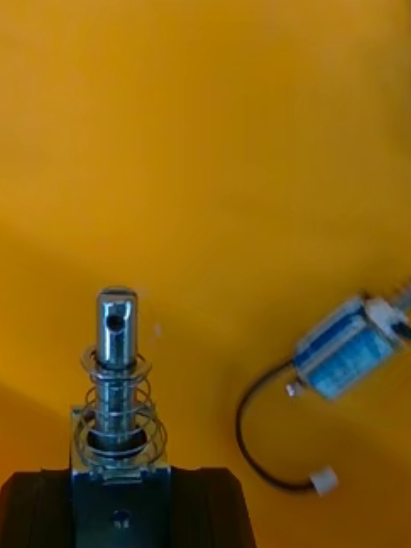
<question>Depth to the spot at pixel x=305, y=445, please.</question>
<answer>Around 24.0 centimetres</answer>
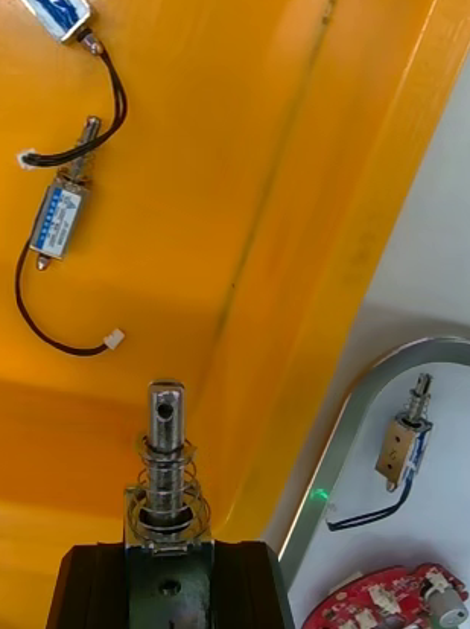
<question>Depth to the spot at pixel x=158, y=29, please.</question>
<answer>Around 20.1 centimetres</answer>
